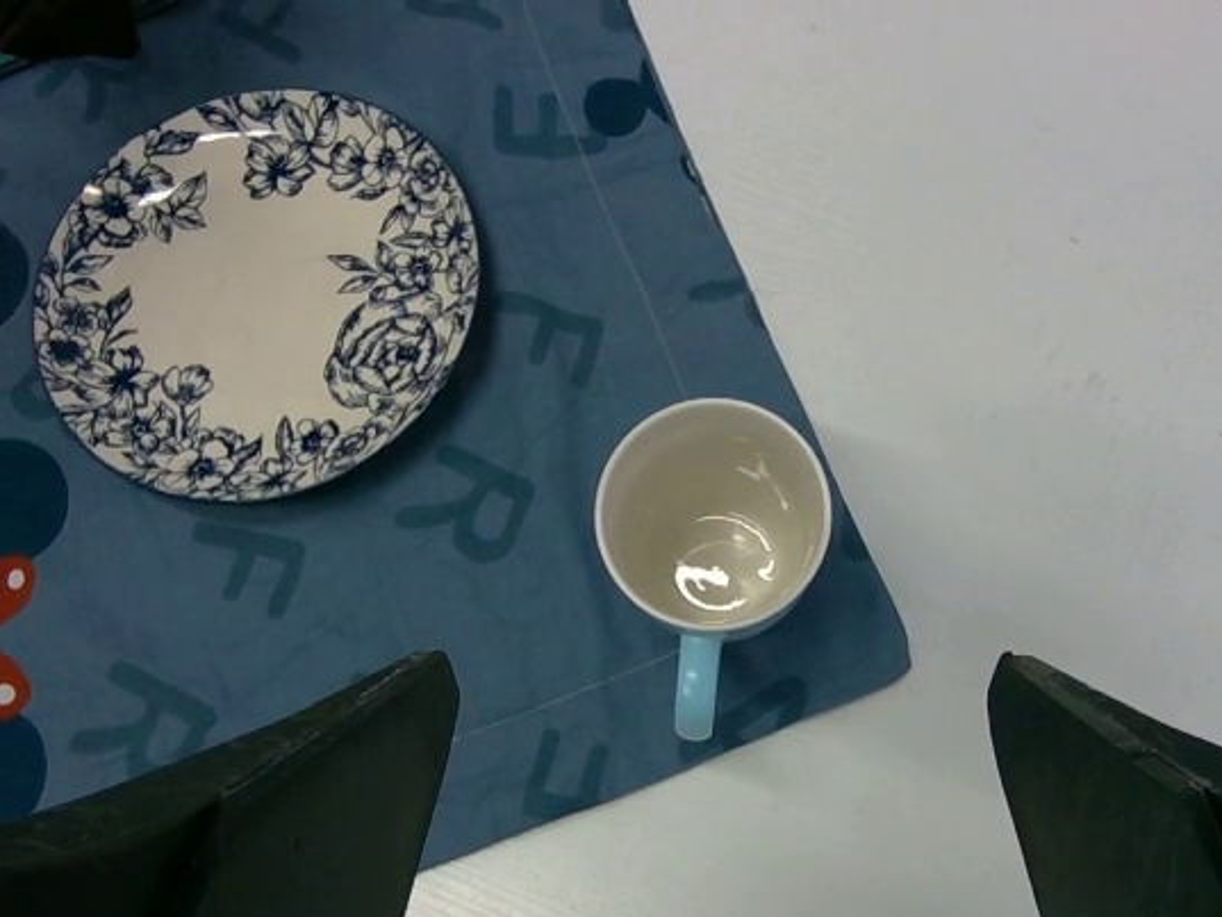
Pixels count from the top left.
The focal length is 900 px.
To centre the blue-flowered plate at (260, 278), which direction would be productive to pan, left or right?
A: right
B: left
B
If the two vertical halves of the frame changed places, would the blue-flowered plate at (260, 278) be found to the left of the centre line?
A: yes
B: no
B
